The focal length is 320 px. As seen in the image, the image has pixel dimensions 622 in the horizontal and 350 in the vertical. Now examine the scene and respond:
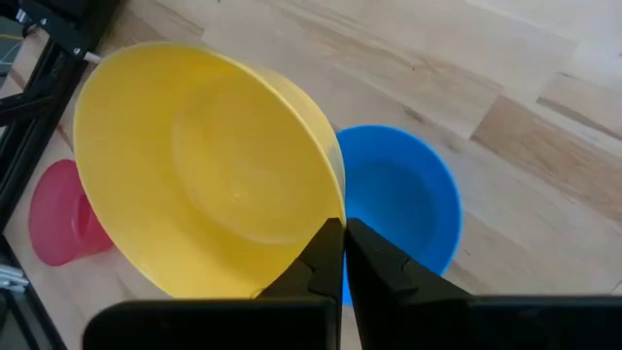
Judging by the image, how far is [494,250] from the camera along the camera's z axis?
0.217m

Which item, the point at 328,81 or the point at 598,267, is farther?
the point at 328,81

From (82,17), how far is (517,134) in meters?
0.515

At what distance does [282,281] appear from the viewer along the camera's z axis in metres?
0.064

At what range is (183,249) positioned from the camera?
154 mm

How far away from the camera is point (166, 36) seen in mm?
378

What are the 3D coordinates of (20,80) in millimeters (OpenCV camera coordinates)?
(-474, -154, 504)

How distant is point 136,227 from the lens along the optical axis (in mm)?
147

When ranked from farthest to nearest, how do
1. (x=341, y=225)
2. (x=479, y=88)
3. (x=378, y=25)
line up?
1. (x=378, y=25)
2. (x=479, y=88)
3. (x=341, y=225)

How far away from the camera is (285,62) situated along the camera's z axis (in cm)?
30.4

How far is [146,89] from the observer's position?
0.428 feet

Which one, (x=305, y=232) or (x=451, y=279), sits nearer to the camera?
(x=305, y=232)

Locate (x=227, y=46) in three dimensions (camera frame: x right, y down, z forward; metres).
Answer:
(-0.095, -0.138, 0.336)

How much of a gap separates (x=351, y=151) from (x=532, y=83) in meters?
0.134

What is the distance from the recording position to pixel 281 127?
145 mm

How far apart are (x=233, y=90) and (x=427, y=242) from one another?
0.170 m

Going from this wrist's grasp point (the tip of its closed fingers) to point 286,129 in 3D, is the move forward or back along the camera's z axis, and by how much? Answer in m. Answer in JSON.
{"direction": "forward", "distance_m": 0.035}

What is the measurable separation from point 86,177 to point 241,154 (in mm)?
66

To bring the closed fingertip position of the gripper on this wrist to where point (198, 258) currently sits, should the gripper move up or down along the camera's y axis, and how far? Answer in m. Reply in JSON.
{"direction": "down", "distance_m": 0.022}

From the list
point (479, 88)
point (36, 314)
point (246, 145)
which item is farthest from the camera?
point (36, 314)

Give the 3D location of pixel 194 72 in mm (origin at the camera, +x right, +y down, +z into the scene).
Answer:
(-51, -44, 133)

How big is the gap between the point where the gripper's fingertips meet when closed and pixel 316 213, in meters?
0.041

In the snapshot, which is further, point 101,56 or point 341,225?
point 101,56

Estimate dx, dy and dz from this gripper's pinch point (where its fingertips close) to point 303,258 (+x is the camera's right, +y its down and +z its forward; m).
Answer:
(-0.014, 0.001, -0.034)

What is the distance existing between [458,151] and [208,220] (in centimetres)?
17.9

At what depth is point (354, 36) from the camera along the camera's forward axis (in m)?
0.277
